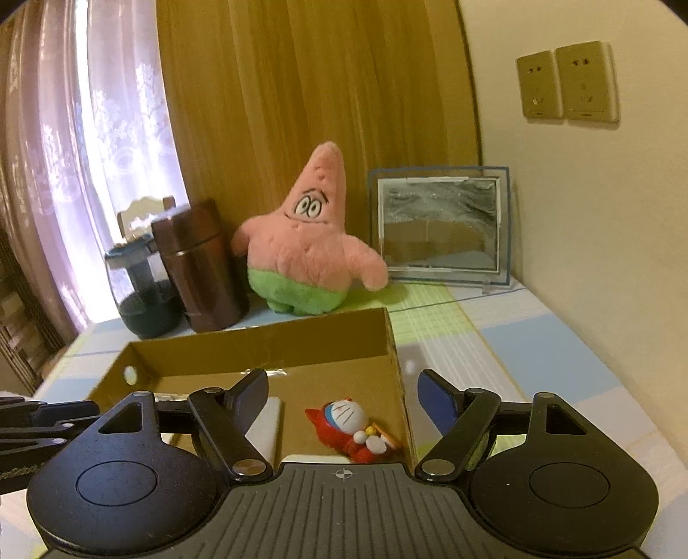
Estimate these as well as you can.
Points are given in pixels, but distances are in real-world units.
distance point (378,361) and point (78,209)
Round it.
167 cm.
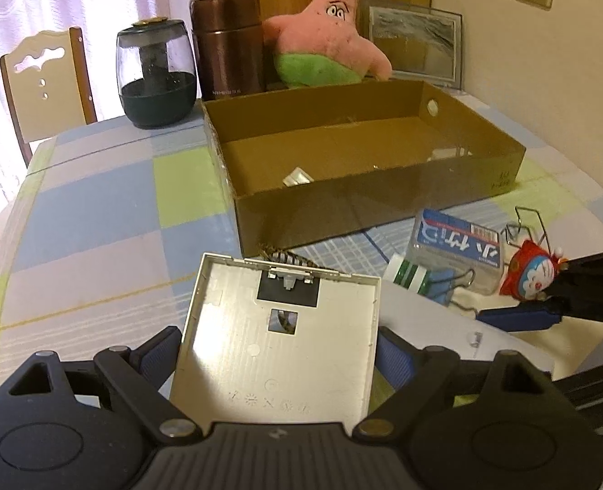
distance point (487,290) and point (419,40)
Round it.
56 cm.
